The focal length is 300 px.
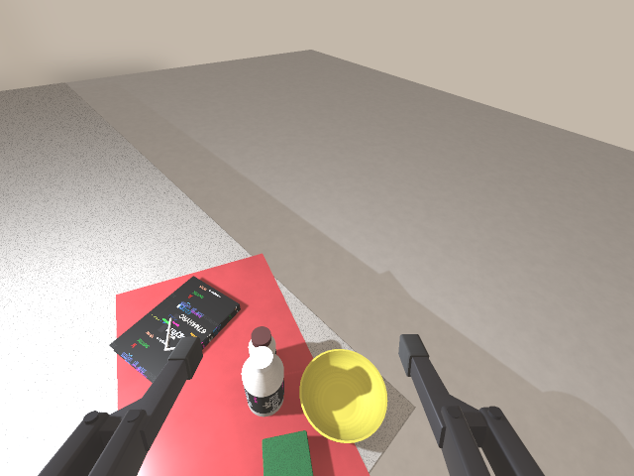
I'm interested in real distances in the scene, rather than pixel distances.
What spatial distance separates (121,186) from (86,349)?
1.683 ft

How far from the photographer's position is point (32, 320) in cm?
54.9

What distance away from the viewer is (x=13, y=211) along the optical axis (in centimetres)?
75.5

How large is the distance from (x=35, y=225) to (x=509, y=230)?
2.41m

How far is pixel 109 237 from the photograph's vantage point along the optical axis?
2.346 ft

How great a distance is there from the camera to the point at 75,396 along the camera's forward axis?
1.524 feet

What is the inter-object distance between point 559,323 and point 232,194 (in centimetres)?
206.6

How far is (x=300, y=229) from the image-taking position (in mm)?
1903

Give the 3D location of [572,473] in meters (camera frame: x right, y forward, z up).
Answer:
(0.906, 1.062, -0.836)

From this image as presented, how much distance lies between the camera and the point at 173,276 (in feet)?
2.12

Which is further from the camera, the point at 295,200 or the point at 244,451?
the point at 295,200

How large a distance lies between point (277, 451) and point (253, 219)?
1.63 metres

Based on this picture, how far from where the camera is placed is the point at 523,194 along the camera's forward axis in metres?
2.40

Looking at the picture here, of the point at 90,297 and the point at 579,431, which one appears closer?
the point at 90,297

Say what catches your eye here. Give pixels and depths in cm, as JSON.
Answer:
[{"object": "bottle", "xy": [264, 382], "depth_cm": 39.3}, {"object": "book", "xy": [188, 319], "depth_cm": 55.1}, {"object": "bowl", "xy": [343, 396], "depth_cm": 48.9}, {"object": "hex key", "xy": [167, 337], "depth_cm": 51.9}]

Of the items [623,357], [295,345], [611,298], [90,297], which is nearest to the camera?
[295,345]

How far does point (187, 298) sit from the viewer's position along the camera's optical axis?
1.913ft

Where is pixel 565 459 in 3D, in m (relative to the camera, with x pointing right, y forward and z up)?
(0.906, 1.091, -0.808)
